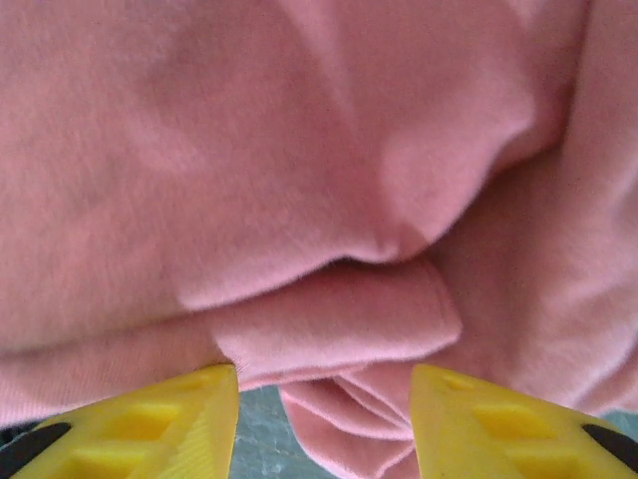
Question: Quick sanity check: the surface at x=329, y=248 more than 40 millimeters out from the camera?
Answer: Yes

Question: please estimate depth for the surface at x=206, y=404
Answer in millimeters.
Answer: 71

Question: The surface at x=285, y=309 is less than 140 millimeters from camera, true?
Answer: Yes

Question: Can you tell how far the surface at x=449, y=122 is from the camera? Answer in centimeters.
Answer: 8.3

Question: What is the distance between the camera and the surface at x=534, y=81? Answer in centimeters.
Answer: 7.9

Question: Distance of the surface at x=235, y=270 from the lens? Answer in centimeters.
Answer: 8.1

